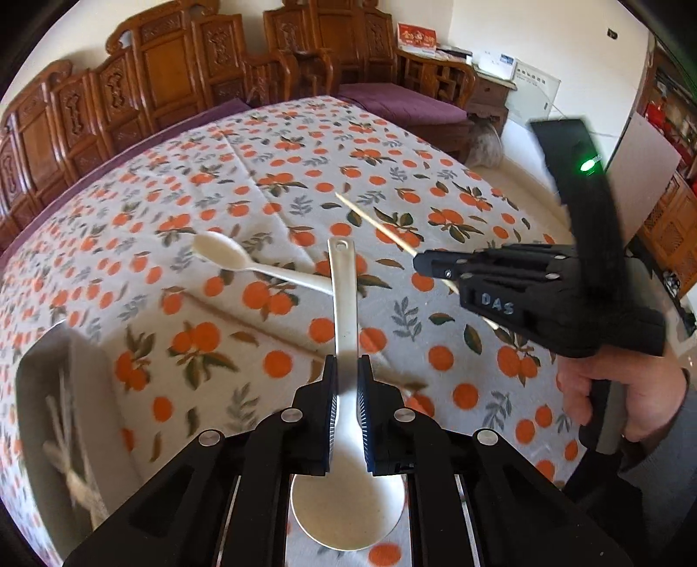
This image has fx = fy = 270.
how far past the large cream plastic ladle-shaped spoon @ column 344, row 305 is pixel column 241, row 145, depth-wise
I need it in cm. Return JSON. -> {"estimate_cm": 25.2}
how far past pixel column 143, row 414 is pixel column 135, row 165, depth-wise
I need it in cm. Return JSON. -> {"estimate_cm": 21.4}
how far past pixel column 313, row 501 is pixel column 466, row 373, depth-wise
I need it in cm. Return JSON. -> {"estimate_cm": 6.5}
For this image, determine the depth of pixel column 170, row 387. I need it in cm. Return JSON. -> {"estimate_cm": 16.2}
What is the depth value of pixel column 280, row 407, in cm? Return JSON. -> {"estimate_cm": 16.4}
